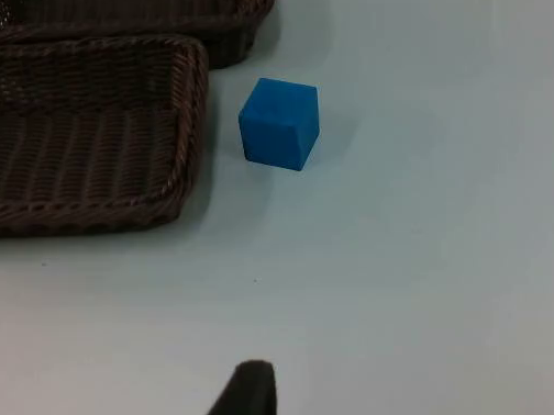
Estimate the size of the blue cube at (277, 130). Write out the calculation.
Actual span ≈ 6.7 cm
Edges: (271, 165), (287, 82)
Span in the image = √((287 − 271)² + (165 − 82)²) = 85 px
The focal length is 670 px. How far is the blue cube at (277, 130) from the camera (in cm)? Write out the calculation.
Distance = focal length × actual span ÷ span in the image = 670 × 6.7 ÷ 85 = 52.8 cm
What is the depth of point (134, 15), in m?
0.670
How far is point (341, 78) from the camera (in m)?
0.613
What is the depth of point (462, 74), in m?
0.604
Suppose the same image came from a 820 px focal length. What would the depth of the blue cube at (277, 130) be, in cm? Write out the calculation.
Distance = focal length × actual span ÷ span in the image = 820 × 6.7 ÷ 85 = 64.6 cm
